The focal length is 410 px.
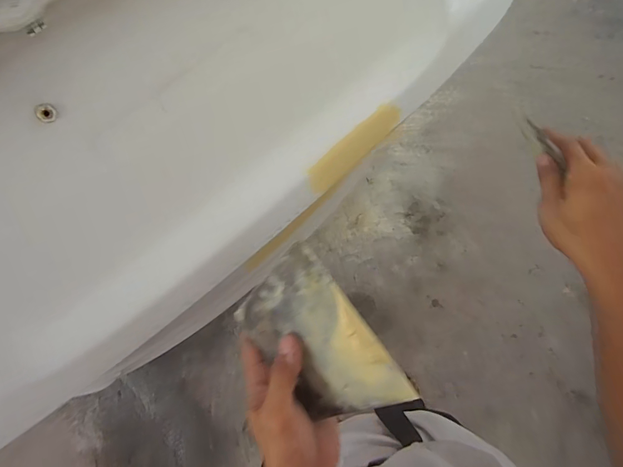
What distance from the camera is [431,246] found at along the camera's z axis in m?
1.662

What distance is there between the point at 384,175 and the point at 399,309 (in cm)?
56.1

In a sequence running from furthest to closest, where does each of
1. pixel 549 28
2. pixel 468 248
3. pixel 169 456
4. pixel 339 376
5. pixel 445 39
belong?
1. pixel 549 28
2. pixel 468 248
3. pixel 169 456
4. pixel 445 39
5. pixel 339 376

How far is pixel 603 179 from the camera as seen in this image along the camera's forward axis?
1.233ft

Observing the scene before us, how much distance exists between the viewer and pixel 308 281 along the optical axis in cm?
31.0

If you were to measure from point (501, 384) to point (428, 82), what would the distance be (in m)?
1.396

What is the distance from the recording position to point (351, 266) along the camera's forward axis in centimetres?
159.2

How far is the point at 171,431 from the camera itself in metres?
1.492

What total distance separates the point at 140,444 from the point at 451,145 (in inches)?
67.97

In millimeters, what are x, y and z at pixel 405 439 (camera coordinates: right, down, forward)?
(117, 257, 506)

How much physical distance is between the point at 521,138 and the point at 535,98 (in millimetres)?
246

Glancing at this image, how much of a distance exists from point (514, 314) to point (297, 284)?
59.72 inches

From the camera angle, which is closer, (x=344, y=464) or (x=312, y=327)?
(x=312, y=327)

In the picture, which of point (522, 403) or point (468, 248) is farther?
point (468, 248)

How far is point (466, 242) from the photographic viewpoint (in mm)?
1741

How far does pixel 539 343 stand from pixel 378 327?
60.0 cm

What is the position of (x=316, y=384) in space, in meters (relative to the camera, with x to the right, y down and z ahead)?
(0.004, 0.124, 0.332)

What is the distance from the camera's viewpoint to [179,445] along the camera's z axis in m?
1.490

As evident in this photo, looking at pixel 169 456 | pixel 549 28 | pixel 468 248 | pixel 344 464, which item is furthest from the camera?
pixel 549 28

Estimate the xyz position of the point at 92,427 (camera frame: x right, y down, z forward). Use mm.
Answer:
(-811, 718, 1501)

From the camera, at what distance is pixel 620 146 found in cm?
178.2

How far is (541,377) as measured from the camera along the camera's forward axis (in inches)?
58.63
